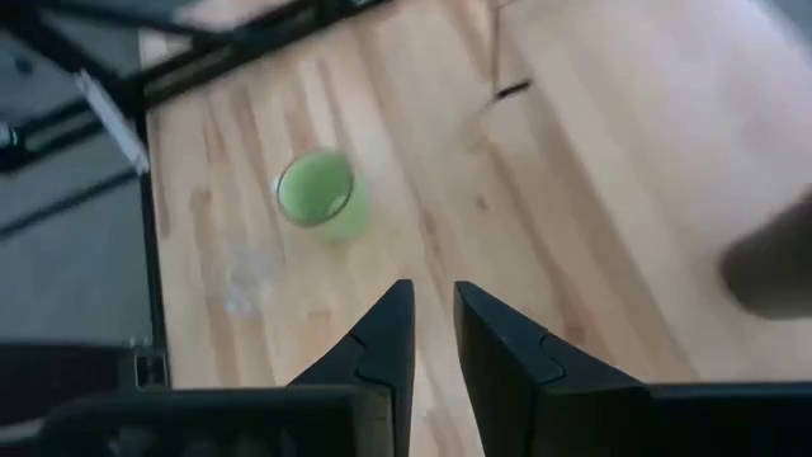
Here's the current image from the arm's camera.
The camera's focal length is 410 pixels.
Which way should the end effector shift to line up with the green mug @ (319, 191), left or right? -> left
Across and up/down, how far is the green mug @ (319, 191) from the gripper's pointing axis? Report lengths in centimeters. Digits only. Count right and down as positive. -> -10.7, 6.9
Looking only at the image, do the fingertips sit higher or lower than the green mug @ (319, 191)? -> lower
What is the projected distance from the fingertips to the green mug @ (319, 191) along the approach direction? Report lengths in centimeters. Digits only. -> 35.6
